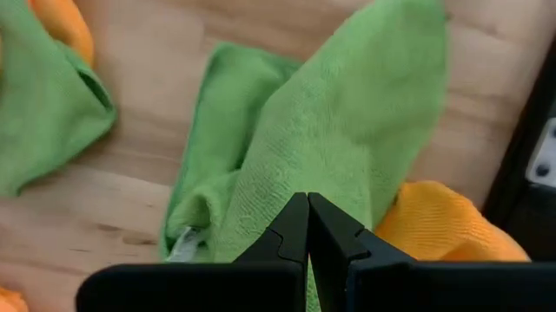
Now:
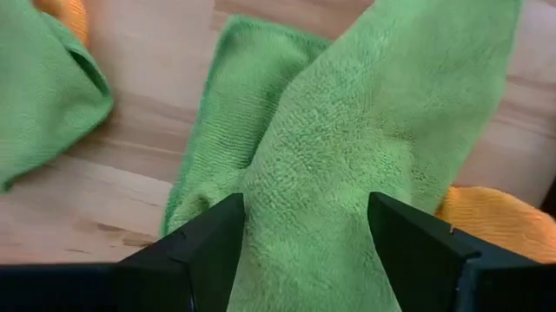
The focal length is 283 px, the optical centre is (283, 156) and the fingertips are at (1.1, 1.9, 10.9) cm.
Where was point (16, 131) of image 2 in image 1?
[30, 142]
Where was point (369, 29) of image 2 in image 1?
[329, 54]
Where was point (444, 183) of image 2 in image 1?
[397, 179]
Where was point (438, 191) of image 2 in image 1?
[392, 186]
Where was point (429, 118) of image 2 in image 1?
[383, 124]
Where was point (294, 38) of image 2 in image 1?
[271, 61]
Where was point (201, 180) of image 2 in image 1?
[198, 182]
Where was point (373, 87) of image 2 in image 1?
[336, 99]
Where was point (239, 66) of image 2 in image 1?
[225, 83]
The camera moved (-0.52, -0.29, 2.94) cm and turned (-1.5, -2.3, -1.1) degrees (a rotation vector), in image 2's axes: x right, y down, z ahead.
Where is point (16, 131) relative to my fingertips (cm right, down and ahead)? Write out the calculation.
Same point in image 1: (30, 142)
Lens distortion: small
Without the rotation = (30, 142) rotated by (1.5, 2.3, 1.1) degrees = (50, 131)
Shift in x = 50 - 16 = 34 px
Pixels from centre = 50 - 283 = -233 px
Depth = (focal length · move right - pixels from centre · move ahead) / shift = (283 · (-0.52) - (-233) · 2.94) / 34 = (-147.16 - (-685.02)) / 34 = 537.86 / 34 = 15.8 cm
Right of the camera ≈ -15.2 cm
Down from the camera ≈ -1.4 cm
From the fingertips = (right, down, depth) - fingertips = (-15.2, -1.4, 15.8) - (1.1, 1.9, 10.9) = (-16.3, -3.3, 4.9) cm
Would closing now pinch that exact spot? no
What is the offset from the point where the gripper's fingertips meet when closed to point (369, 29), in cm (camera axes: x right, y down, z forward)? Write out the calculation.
Same point in image 1: (329, 54)
Lens distortion: small
Without the rotation = (329, 54) rotated by (1.5, 2.3, 1.1) degrees = (343, 46)
Shift in x = 343 - 369 = -26 px
Pixels from centre = 343 - 283 = 60 px
Depth = (focal length · move right - pixels from centre · move ahead) / shift = (283 · (-0.52) - 60 · 2.94) / (-26) = (-147.16 - 176.4) / (-26) = -323.56 / (-26) = 12.4 cm
Right of the camera = (x - centre x) · depth / focal length = (369 - 283) · 12.4 / 283 = 3.8 cm
Down from the camera = (y - centre y) · depth / focal length = (29 - 156) · 12.4 / 283 = -5.6 cm
From the fingertips = (right, down, depth) - fingertips = (3.8, -5.6, 12.4) - (1.1, 1.9, 10.9) = (2.7, -7.5, 1.5) cm
Would closing now pinch that exact spot? no
